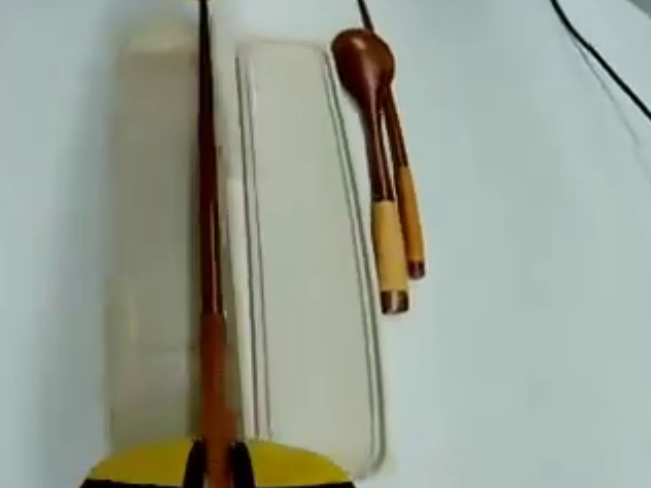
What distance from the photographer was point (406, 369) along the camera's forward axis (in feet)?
0.64

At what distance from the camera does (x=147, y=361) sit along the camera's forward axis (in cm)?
16.1

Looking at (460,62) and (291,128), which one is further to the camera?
(460,62)

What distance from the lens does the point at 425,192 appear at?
23.3 cm

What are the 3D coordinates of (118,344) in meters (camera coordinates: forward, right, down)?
(0.159, -0.083, 0.042)

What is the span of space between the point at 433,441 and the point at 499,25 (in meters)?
0.34

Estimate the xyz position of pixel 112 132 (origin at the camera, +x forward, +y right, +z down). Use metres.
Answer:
(0.195, -0.106, -0.058)

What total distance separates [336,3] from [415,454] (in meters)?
0.29

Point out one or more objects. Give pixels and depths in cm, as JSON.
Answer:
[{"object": "case", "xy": [279, 246], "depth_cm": 19.8}, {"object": "table", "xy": [538, 287], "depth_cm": 23.5}, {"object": "spoon", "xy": [371, 91], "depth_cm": 24.0}]

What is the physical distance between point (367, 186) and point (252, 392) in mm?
118

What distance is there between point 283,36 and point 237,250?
148 mm

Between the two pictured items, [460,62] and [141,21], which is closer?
[141,21]

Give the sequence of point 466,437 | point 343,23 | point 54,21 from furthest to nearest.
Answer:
1. point 343,23
2. point 54,21
3. point 466,437

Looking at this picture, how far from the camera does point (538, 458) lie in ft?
0.65

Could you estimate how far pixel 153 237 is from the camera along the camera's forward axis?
180mm

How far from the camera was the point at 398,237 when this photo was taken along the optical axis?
0.21 metres

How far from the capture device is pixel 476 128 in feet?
0.88

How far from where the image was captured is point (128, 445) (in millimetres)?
146
